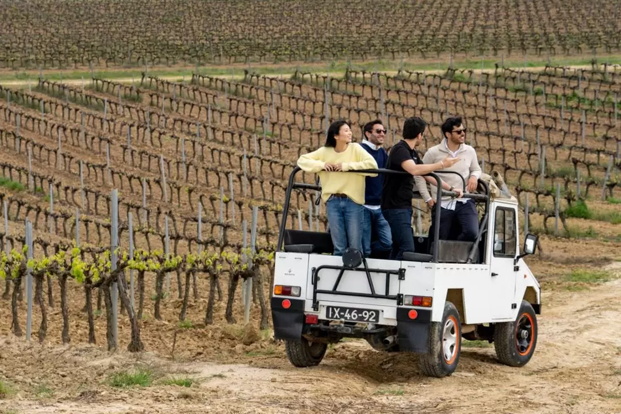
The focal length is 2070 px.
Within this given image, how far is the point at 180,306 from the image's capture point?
3334 centimetres

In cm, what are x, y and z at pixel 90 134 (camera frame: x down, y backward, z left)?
(-252, -7237, 769)

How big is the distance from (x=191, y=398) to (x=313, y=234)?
370cm

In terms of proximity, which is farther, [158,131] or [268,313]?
[158,131]

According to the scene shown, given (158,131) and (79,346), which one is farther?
(158,131)

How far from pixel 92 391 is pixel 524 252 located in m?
4.95

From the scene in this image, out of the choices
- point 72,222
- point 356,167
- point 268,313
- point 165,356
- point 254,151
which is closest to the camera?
point 356,167

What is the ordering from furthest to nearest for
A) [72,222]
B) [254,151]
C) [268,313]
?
1. [254,151]
2. [72,222]
3. [268,313]

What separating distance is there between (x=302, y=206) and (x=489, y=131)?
68.8 feet

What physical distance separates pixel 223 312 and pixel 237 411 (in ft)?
52.0

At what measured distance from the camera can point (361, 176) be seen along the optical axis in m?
19.2

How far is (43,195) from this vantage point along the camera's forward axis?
59.1 meters

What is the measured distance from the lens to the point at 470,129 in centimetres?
7944

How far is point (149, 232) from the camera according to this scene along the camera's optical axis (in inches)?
1682

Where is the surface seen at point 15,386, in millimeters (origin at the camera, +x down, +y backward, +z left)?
(1582, -18219, 2600)

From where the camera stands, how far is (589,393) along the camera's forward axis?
1906 cm

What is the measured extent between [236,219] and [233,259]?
21.2 meters

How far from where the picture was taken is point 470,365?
21609mm

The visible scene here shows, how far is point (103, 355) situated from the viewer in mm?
21656

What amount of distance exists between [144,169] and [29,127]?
11247 mm

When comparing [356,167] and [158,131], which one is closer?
[356,167]

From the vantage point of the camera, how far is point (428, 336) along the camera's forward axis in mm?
18797

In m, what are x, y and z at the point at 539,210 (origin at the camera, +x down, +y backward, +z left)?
(0.08, -55.59, -6.14)
